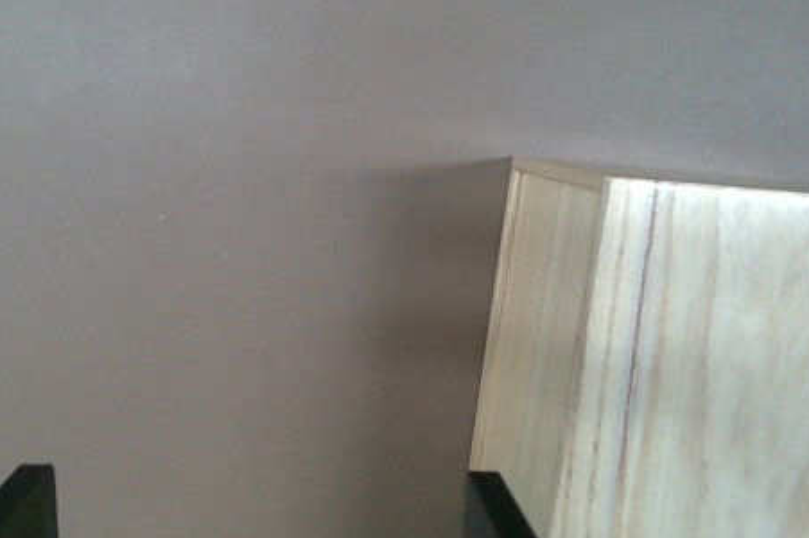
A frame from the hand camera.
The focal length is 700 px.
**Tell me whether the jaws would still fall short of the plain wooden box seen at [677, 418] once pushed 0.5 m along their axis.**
nope

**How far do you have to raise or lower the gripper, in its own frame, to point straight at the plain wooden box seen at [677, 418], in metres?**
down 0.07

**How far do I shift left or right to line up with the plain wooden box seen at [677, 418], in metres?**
right 0.25

